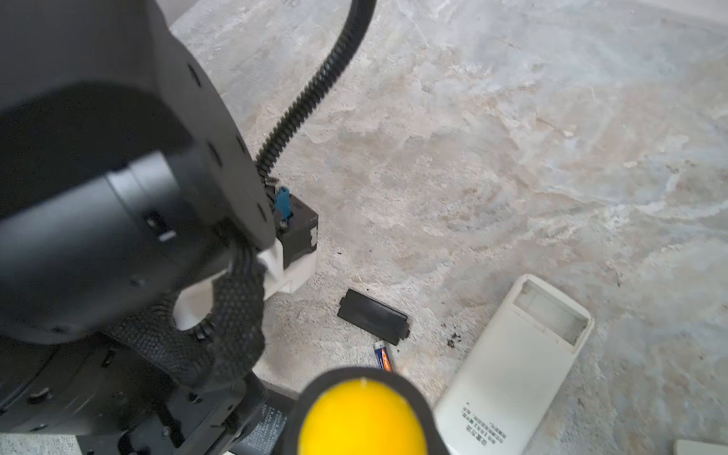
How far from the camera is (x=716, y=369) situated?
0.226 metres

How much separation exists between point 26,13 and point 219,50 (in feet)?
1.394

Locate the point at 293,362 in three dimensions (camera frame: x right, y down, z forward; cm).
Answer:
(-5.7, 10.2, 25.6)

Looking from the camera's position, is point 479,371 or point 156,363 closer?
point 156,363

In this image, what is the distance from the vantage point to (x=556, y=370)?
221 millimetres

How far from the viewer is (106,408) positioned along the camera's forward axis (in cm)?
11.7

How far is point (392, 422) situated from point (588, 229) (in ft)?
0.909

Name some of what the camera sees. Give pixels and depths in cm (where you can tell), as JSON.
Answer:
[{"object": "white remote", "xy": [515, 381], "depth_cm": 21.9}, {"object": "screwdriver", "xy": [363, 436]}]

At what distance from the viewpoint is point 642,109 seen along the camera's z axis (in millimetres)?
310

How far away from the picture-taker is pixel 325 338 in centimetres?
26.1

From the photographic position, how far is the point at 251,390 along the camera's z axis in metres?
0.161

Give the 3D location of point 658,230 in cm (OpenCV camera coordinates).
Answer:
(23.2, 0.2, 26.6)

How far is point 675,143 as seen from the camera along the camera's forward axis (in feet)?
0.960

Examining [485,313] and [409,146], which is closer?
[485,313]

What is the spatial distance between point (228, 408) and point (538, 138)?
320 millimetres

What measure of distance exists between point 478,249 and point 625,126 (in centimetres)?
17.7

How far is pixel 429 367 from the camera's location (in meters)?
0.245

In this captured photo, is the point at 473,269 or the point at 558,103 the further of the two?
the point at 558,103
